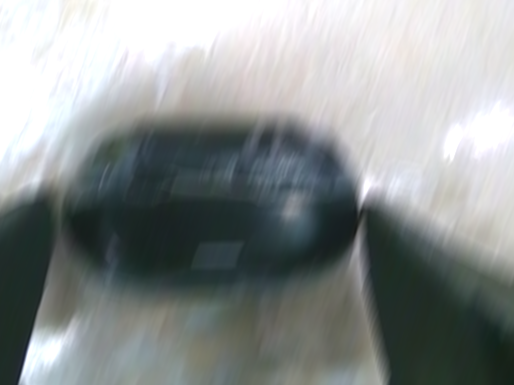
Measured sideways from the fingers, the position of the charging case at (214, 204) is 3 millimetres to the right.
